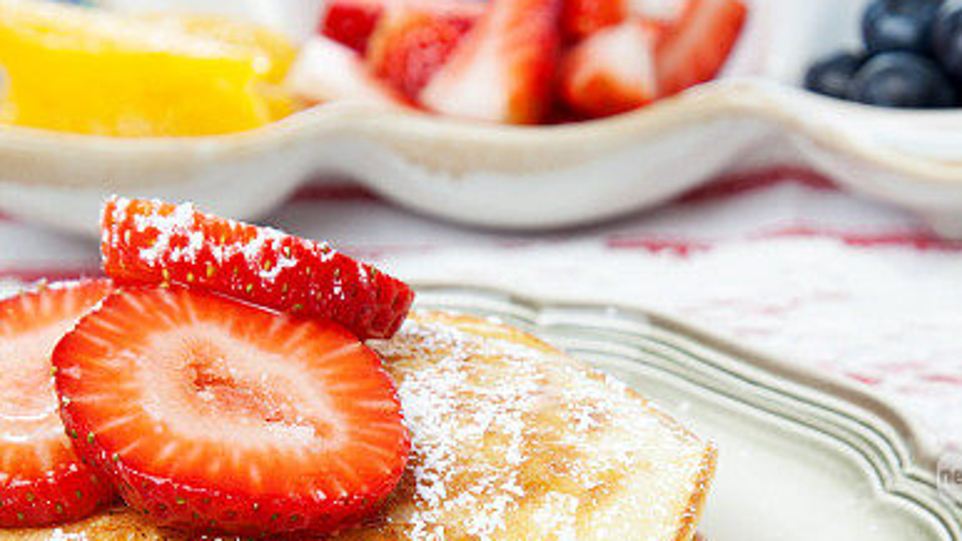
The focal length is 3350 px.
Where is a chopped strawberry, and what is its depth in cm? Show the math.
Pixel: (230, 415)
Edges: (56, 362), (404, 467)
Span in pixels = sqrt((404 - 56)^2 + (467 - 362)^2) = 363 px
Actual span ≈ 4.9 cm
Depth = focal length * actual span / span in pixels = 3350 * 4.9 / 363 = 45.2 cm
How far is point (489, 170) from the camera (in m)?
0.601
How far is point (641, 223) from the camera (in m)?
0.629
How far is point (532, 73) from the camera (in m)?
0.612
